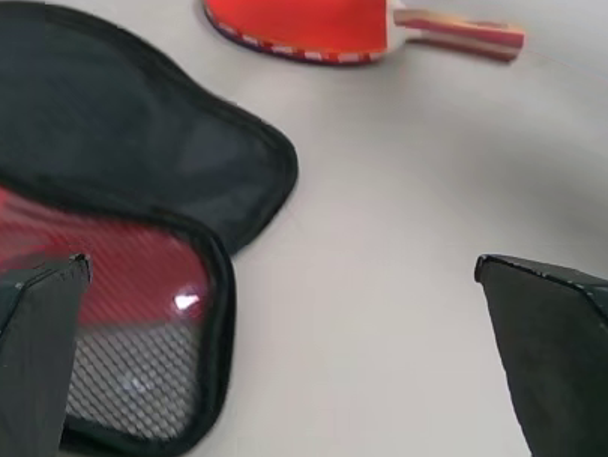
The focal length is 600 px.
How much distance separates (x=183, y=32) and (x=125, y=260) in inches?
9.39

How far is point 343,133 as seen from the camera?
385 mm

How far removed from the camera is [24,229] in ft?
0.823

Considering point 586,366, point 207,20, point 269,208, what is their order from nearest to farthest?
point 586,366 < point 269,208 < point 207,20

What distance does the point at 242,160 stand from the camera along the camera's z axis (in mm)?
339

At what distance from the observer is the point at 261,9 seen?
1.564ft

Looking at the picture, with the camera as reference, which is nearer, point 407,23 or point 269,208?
point 269,208

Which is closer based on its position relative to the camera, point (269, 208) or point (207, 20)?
point (269, 208)

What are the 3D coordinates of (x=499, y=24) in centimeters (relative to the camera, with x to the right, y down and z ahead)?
(15.3, -16.1, 48.5)

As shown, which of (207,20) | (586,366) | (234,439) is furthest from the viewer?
(207,20)

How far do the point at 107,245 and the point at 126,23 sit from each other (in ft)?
0.784

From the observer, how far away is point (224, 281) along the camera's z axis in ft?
0.876

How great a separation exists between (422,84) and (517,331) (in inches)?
14.55

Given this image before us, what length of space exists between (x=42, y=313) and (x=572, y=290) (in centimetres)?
7.1

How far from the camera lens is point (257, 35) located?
0.442 meters

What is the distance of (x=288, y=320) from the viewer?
10.84 inches

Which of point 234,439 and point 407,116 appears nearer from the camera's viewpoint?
point 234,439

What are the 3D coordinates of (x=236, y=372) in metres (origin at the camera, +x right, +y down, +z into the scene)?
(-0.029, 0.061, 0.251)

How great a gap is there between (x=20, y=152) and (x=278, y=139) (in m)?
0.147

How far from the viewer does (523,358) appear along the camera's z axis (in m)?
0.094

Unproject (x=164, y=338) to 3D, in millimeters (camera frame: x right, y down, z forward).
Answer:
(-60, 47, 248)

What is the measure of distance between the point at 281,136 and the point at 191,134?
5.4 cm

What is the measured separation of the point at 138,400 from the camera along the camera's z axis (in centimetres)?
22.7
